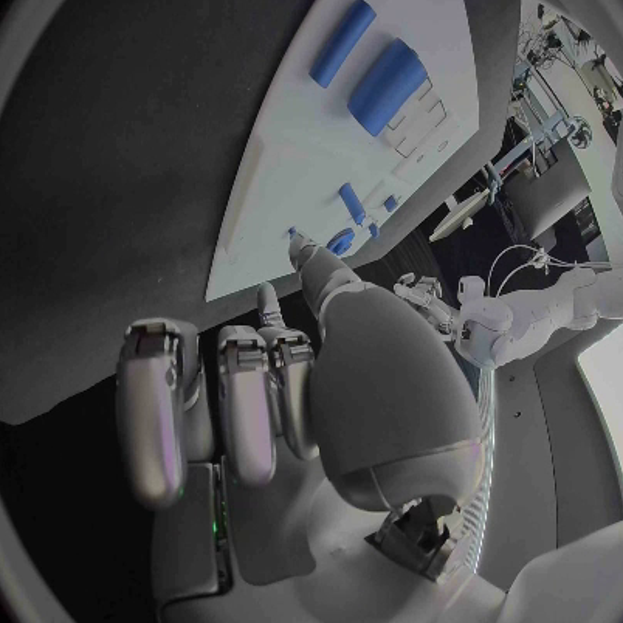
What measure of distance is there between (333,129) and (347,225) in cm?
20.7

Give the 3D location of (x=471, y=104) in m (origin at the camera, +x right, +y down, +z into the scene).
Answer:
(0.223, -0.237, 0.182)

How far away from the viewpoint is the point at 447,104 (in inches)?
6.53

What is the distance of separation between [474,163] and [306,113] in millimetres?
598

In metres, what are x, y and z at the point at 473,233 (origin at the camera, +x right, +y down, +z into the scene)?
(1.942, -0.758, 1.975)

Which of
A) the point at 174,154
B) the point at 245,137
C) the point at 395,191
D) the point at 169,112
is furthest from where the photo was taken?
the point at 395,191

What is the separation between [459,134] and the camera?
9.42 inches

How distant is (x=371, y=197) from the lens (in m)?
0.29

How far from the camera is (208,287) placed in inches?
10.36

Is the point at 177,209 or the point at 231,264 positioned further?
the point at 231,264

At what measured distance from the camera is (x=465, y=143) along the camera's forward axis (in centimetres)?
29.7

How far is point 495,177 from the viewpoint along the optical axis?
34.00 inches

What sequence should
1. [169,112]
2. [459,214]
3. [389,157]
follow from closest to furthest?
[169,112], [389,157], [459,214]

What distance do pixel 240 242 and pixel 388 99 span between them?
0.16 meters

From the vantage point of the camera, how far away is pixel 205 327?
0.37 metres

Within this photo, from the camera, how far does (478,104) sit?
0.610 feet

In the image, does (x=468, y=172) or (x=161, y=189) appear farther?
(x=468, y=172)

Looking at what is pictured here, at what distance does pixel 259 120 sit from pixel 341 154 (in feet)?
0.31

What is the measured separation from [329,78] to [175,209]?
138 mm

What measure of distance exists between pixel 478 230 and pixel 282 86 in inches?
109.96

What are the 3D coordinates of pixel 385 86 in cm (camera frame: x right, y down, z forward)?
(4.8, -12.5, 10.6)

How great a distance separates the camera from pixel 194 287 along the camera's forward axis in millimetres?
250

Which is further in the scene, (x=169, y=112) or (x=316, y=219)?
(x=316, y=219)
